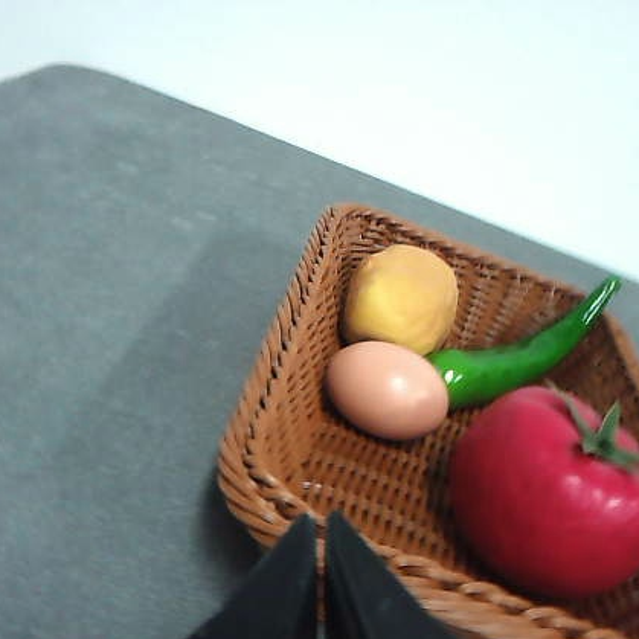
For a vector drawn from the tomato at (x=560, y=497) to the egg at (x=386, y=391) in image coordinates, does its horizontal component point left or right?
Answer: left
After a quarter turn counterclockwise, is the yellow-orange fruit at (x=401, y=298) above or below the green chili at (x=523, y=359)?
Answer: below
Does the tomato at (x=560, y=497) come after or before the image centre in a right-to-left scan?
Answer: before
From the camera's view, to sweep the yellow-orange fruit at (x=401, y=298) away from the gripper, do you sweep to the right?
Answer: yes
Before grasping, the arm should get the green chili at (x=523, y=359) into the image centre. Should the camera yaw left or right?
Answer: right
